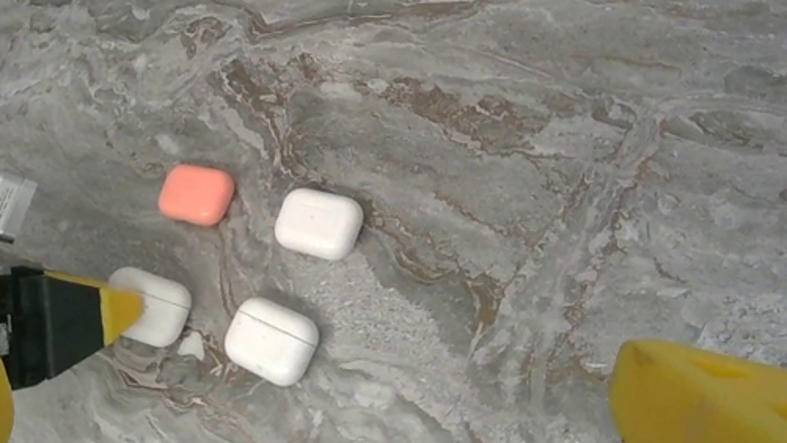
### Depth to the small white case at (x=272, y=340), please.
Maybe 38.1cm.

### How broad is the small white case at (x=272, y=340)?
I'd estimate 5.6cm.

